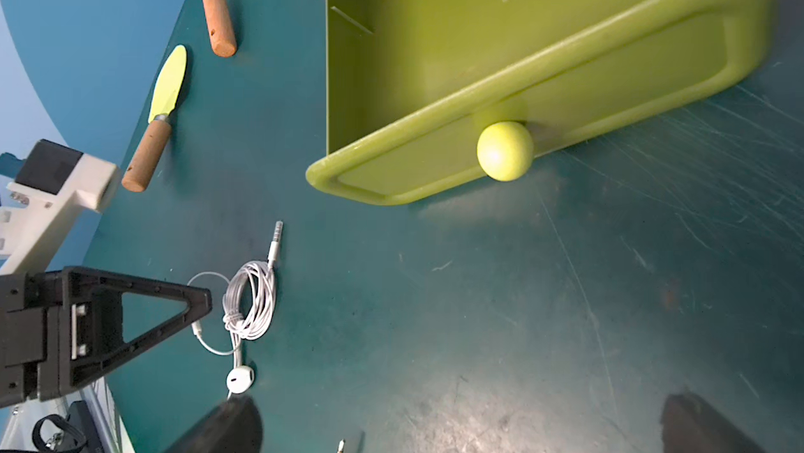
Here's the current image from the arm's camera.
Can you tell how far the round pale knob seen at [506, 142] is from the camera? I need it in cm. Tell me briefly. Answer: That's 17.3 centimeters.
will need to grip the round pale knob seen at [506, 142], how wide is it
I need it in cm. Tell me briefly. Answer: Roughly 2.3 centimeters.
